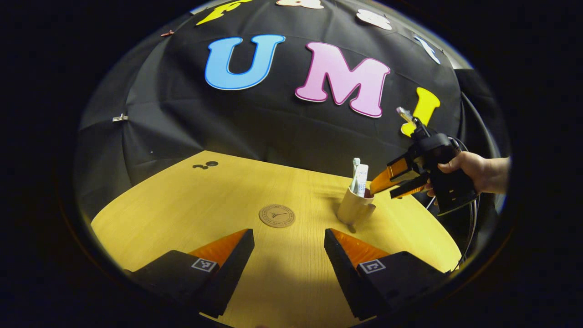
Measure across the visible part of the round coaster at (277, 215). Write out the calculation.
Physical span ≈ 8.9 cm
Edges: (258, 216), (295, 216)
Span in pixels = 295 − 258 = 37 px
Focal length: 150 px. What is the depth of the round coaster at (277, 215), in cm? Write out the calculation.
Depth = focal length × physical span / span in pixels = 150 × 8.9 / 37 = 36.1 cm
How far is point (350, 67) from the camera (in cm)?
39.9
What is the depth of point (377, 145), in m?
0.56
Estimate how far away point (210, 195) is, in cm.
34.6
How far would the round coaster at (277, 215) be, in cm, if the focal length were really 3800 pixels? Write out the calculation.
Depth = focal length × physical span / span in pixels = 3800 × 8.9 / 37 = 914.1 cm
